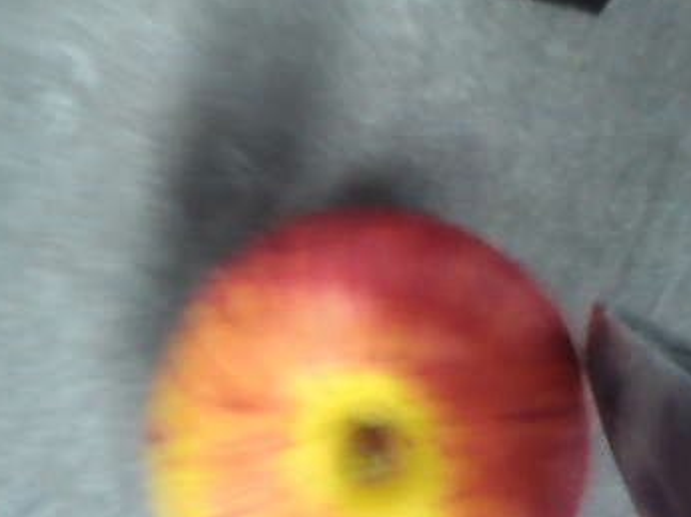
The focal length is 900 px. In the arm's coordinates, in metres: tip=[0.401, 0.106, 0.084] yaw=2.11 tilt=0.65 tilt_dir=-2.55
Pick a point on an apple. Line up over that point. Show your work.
Apple: at (368, 422)
Where the gripper would land: (278, 322)
Gap right in the picture: about 0.013 m
Gap up in the picture: about -0.014 m
Picture right, in the arm's axes = (cos(yaw), sin(yaw)) = (cos(2.11), sin(2.11)) = (-0.513, 0.858)
Picture up, in the arm's axes = (-sin(yaw), cos(yaw)) = (-0.858, -0.513)
Move = gap right * picture right + gap up * picture up = 0.013 * (-0.513, 0.858) + (-0.014) * (-0.858, -0.513) = (0.005, 0.018) m
Goal = tip + move = (0.401, 0.106) + (0.005, 0.018) = (0.406, 0.124) m
Distance to move = sqrt(0.005^2 + 0.018^2) = 0.019 m
Lined up before the move (within 0.02 m)? 0.019 < 0.02, so yes
